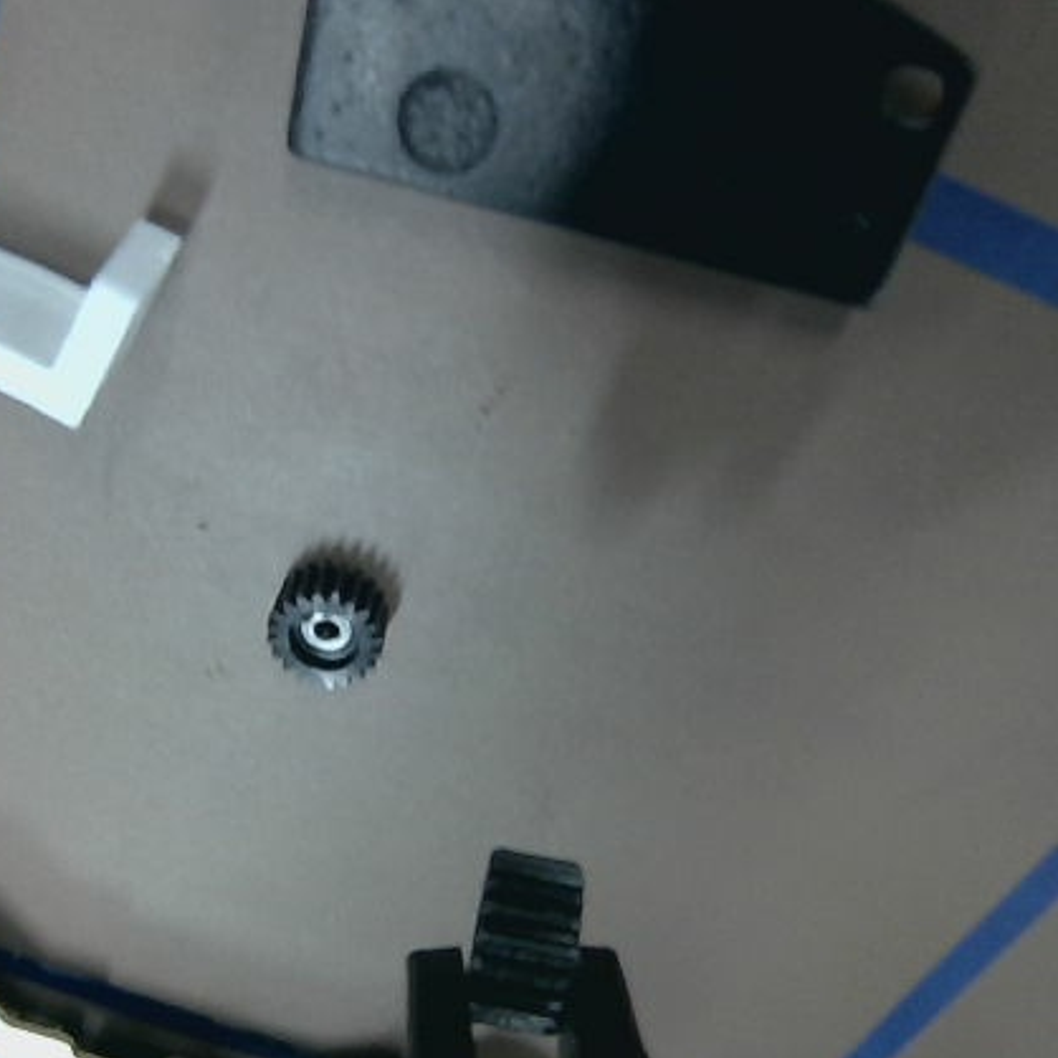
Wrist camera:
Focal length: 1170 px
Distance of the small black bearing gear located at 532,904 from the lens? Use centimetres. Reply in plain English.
The small black bearing gear located at 532,904 appears at a camera distance of 15.1 cm.

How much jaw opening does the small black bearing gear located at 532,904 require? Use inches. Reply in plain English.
Width-wise, the small black bearing gear located at 532,904 comes in at 0.5 in.

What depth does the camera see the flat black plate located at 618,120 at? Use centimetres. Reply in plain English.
The distance from the camera to the flat black plate located at 618,120 is 15.4 cm.

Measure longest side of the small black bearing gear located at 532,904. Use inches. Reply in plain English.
Physically, the small black bearing gear located at 532,904 is about 0.9 in in length.

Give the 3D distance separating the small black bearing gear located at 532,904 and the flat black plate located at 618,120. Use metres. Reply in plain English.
The segment joining the small black bearing gear located at 532,904 and the flat black plate located at 618,120 has a length of 0.103 m.

